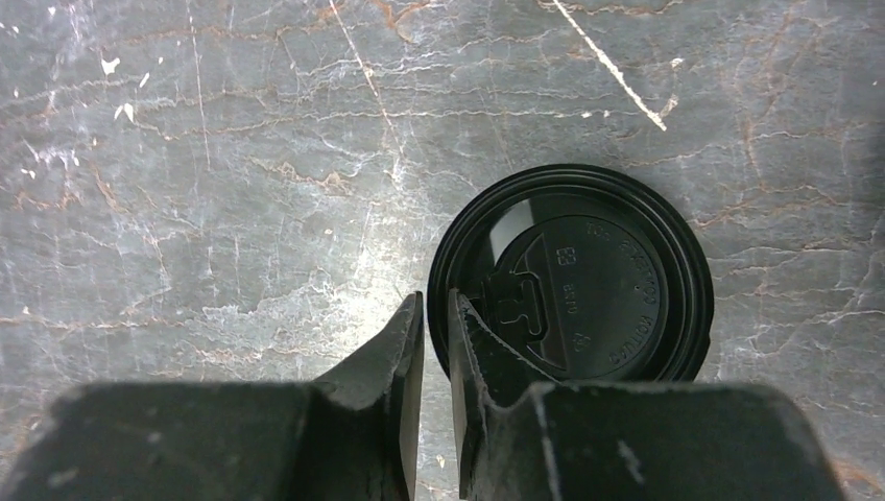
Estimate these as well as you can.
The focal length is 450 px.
The distance from the gripper fingertips to the black lid at pixel (570,253) is what?
(A) 2.9 centimeters
(B) 5.2 centimeters
B
